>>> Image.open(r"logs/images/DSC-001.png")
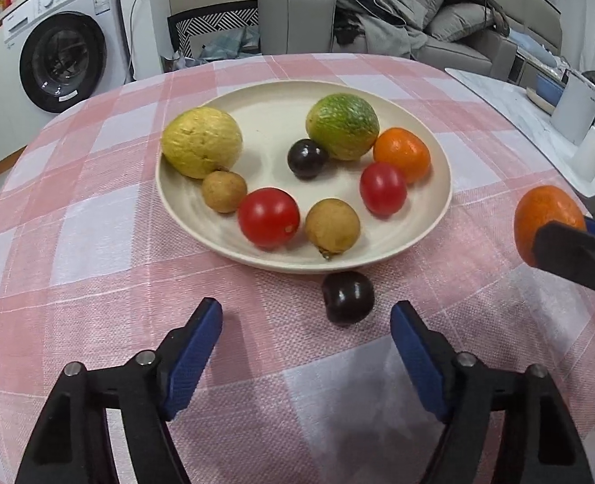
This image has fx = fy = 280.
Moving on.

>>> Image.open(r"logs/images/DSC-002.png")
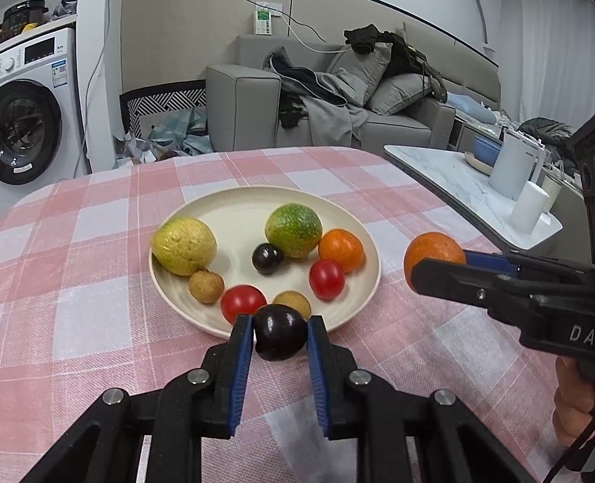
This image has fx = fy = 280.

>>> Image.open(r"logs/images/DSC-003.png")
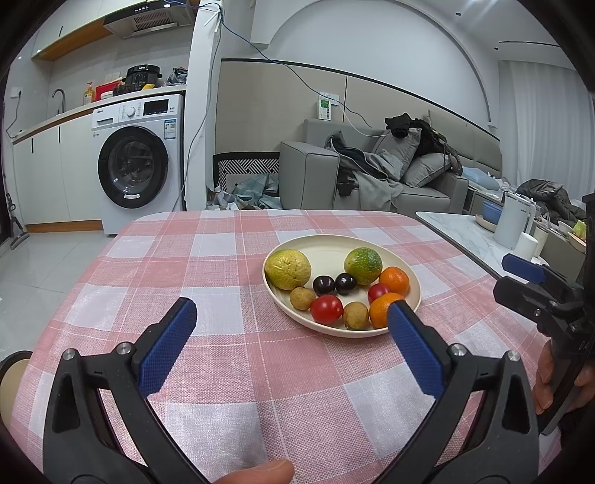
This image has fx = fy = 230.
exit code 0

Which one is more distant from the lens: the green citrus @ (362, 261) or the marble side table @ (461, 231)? the marble side table
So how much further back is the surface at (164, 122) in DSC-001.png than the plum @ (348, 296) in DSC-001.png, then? 119mm
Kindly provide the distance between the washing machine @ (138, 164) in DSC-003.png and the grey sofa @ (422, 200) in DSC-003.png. 1847mm
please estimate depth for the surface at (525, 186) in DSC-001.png 195mm
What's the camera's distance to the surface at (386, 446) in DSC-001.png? 92mm
